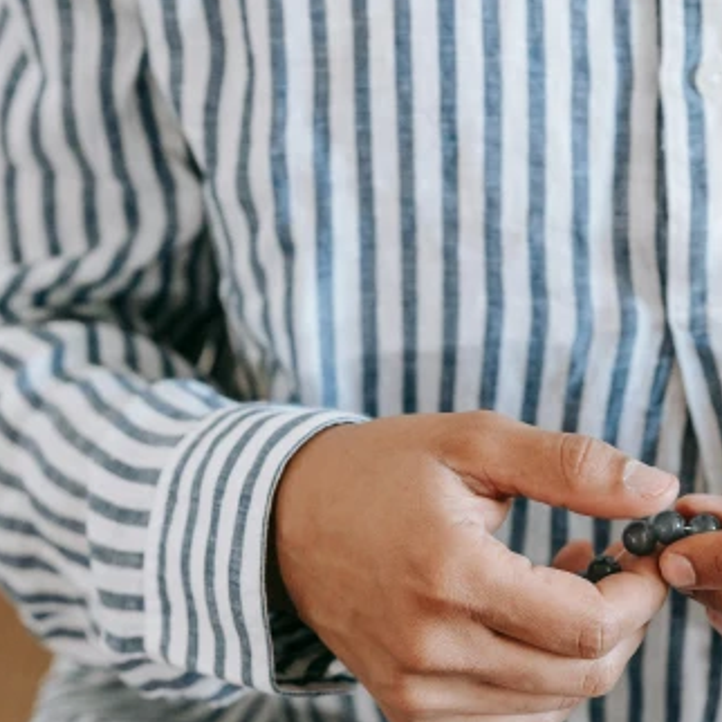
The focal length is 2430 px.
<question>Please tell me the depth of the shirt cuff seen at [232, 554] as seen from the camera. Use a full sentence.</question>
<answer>The shirt cuff seen at [232, 554] is at a depth of 79.6 cm.</answer>
